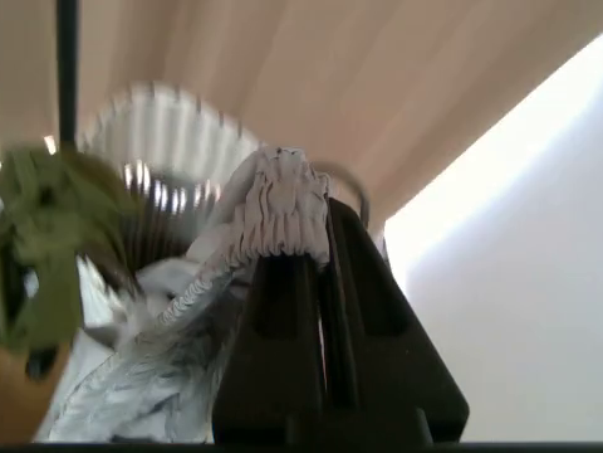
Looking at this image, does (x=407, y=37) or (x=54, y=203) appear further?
(x=407, y=37)

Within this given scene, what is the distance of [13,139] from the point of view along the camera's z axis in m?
0.85

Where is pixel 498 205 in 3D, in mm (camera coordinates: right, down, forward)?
(392, -41, 832)

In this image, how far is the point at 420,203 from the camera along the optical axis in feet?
3.39

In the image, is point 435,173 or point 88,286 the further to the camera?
point 435,173

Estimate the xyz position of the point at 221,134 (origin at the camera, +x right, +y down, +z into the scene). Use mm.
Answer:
(-120, -137, 603)

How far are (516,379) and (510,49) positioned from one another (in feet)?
1.94

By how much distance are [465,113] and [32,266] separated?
32.15 inches

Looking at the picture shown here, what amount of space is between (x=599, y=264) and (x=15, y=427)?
3.121 feet

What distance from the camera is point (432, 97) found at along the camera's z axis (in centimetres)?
85.5

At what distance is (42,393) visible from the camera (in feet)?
2.13

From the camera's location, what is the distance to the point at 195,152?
631 millimetres

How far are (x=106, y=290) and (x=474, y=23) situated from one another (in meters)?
0.73

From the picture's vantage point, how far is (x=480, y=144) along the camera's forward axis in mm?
886

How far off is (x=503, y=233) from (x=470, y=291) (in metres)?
0.14

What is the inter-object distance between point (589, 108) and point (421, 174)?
358mm

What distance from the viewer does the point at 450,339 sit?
87.3cm

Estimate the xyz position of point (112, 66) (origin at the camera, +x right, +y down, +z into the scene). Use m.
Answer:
(-0.368, -0.311, 0.771)

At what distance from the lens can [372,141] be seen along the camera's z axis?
3.174 feet

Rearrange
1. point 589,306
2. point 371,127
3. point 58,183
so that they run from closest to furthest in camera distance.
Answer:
point 58,183 < point 589,306 < point 371,127

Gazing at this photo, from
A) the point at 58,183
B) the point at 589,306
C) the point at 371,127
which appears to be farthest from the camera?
the point at 371,127

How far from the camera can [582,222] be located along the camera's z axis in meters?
0.69
